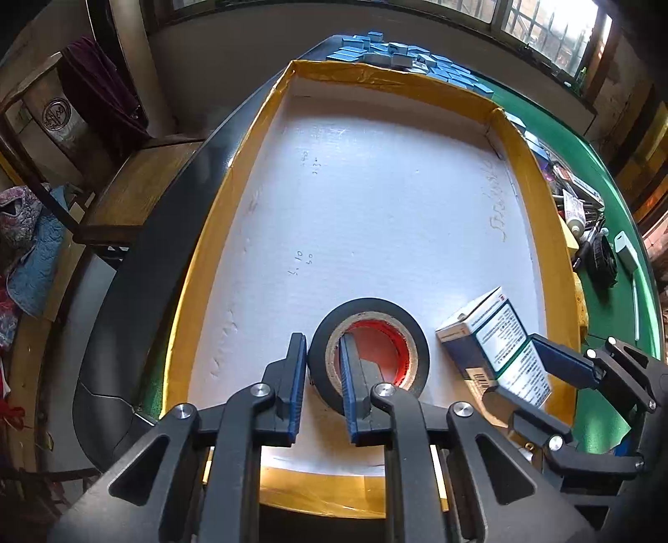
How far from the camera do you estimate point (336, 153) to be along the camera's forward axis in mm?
185

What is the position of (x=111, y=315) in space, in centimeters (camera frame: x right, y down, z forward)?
(-15.2, 2.9, 13.9)

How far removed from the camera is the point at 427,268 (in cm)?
15.1

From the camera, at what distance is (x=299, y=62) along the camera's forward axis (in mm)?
181

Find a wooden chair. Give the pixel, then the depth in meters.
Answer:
(137,188), 0.561 meters

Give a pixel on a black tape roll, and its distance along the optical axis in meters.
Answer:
(376, 302), 0.122 meters

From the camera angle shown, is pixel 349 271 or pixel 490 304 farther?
pixel 349 271

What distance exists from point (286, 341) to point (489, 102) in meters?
0.284

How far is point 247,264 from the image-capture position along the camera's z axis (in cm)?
14.8

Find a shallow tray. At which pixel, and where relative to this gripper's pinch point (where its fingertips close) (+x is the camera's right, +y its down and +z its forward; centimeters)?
(530, 167), offset (17.5, -12.5, 1.9)

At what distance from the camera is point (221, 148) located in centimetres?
21.3

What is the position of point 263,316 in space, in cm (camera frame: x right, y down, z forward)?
(-3.2, 2.3, 13.8)

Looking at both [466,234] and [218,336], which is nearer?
[218,336]

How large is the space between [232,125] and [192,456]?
0.283m

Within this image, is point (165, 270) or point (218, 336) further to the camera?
point (165, 270)

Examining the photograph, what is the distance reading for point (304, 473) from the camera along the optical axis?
102 millimetres

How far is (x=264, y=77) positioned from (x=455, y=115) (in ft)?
4.670

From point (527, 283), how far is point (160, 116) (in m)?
1.918

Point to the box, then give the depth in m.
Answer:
(484, 329), 0.105 m

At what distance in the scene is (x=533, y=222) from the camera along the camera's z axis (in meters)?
0.152

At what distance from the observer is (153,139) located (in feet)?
2.187
